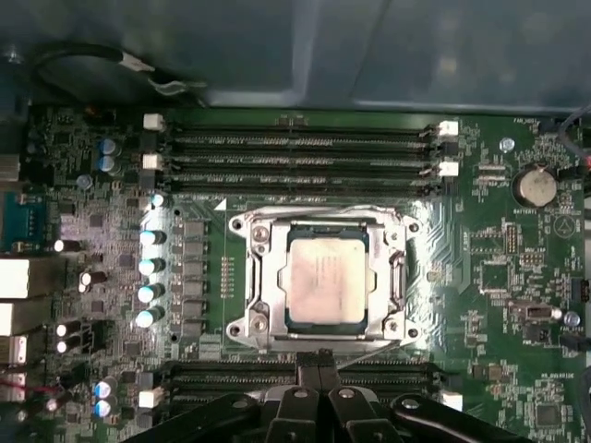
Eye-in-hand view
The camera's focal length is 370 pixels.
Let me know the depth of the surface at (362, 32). 5.1 in
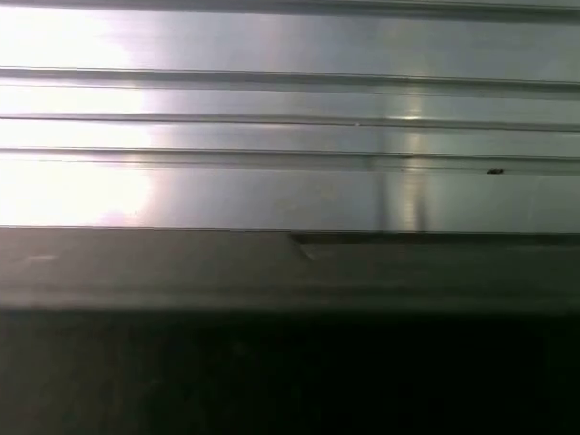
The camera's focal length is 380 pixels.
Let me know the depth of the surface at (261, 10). 7.5 in
